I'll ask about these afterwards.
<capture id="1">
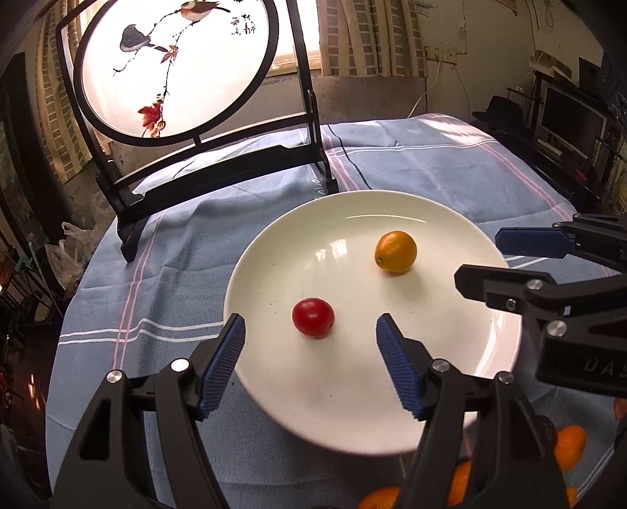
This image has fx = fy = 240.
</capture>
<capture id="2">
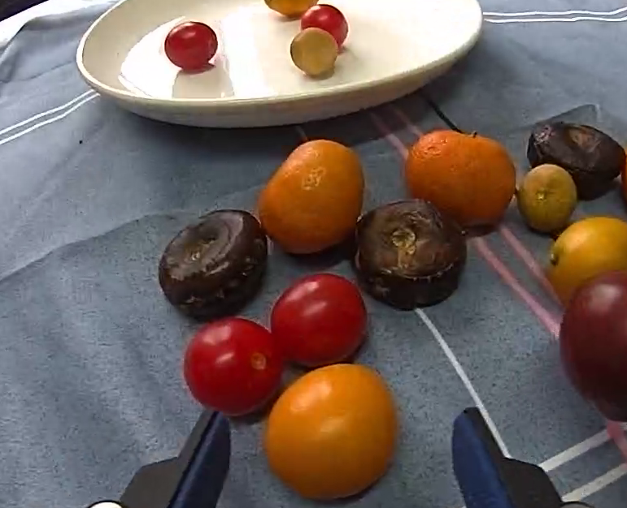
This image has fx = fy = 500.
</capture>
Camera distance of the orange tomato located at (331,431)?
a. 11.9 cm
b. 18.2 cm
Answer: a.
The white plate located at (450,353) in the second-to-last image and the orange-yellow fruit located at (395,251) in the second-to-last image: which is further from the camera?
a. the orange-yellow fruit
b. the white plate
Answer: a.
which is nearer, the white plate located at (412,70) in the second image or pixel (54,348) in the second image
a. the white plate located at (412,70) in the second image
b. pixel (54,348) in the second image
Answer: b.
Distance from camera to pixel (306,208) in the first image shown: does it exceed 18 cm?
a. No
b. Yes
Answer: b.
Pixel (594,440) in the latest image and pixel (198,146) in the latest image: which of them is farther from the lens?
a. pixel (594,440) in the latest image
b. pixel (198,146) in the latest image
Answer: b.
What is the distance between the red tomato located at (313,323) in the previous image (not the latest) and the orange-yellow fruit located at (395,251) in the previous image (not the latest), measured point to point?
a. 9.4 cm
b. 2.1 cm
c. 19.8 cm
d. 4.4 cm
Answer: a.
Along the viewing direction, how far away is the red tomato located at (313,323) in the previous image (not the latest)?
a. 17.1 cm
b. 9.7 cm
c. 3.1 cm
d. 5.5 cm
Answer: a.
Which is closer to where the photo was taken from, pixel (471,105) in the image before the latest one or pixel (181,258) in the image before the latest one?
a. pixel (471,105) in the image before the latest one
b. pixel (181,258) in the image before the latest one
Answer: b.
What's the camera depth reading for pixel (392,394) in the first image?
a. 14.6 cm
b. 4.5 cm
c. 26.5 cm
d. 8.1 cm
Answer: a.
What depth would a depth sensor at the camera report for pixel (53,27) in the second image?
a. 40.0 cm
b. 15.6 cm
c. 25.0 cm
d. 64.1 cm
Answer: a.
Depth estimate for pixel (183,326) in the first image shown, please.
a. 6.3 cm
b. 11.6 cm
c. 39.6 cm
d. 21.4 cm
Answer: d.
